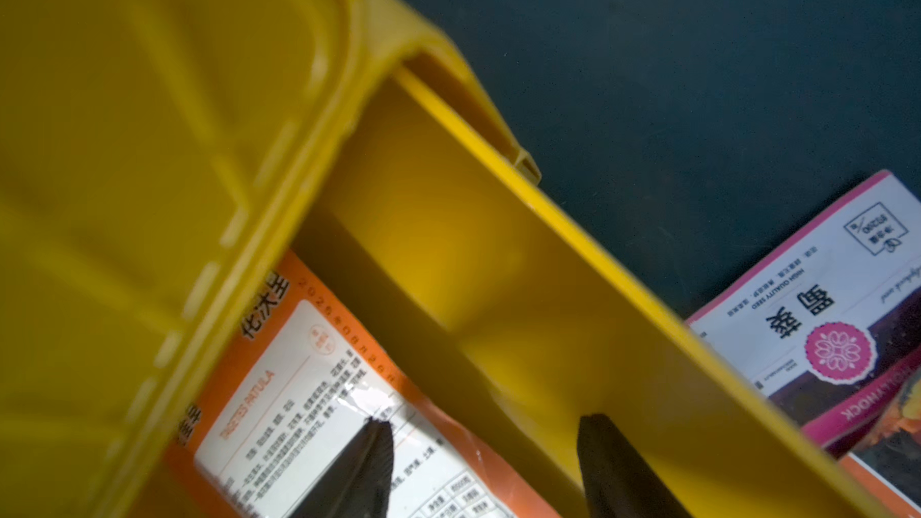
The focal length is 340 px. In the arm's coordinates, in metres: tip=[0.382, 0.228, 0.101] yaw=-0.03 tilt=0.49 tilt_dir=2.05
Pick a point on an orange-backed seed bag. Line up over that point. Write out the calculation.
Orange-backed seed bag: pixel (306, 376)
Spot straight below the gripper: (496, 447)
Offset right in the picture ≈ -0.058 m
Offset up in the picture ≈ 0.014 m
Picture right, in the arm's axes = (cos(yaw), sin(yaw)) = (cos(-0.03), sin(-0.03)) = (1.000, -0.030)
Picture up, in the arm's axes = (-sin(yaw), cos(yaw)) = (0.030, 1.000)
Move = offset right * picture right + offset up * picture up = -0.058 * (1.000, -0.030) + 0.014 * (0.030, 1.000) = (-0.058, 0.016) m
Target = tip + move = (0.382, 0.228) + (-0.058, 0.016) = (0.324, 0.244) m
Distance to move = sqrt((-0.058)^2 + 0.016^2) = 0.060 m
Lined up to begin with (within 0.02 m)? 0.060 >= 0.02, so no
